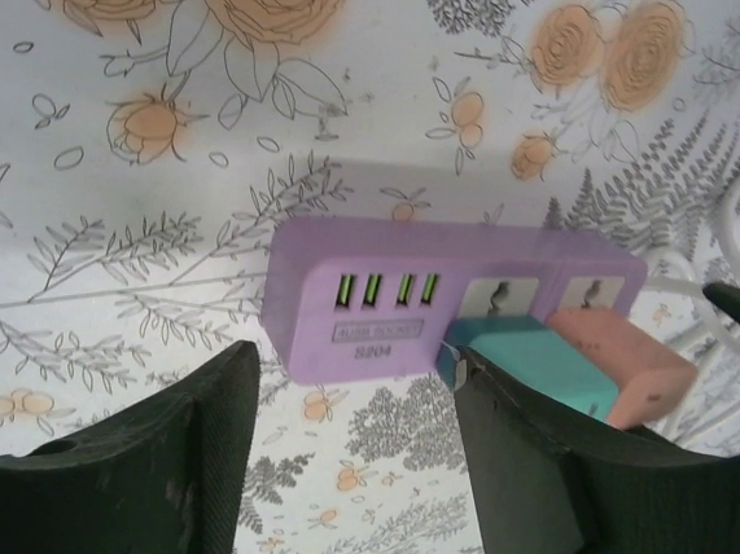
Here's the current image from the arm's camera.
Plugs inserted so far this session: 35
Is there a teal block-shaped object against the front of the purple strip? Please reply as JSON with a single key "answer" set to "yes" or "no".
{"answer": "yes"}

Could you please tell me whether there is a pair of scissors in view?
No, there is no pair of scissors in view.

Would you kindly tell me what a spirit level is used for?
A spirit level is used to check whether a surface is perfectly horizontal or vertical.

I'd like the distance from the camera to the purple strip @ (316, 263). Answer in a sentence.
In this image, the depth of the purple strip @ (316, 263) is roughly 149 mm.

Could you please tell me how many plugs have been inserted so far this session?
35 plugs

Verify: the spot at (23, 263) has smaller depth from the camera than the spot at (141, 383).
yep

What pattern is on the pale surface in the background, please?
It has a pattern of outlined leaves and flowers, with some of the flowers tinted orange.

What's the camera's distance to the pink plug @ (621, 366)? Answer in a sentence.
Measured from the camera, the pink plug @ (621, 366) is 178 mm away.

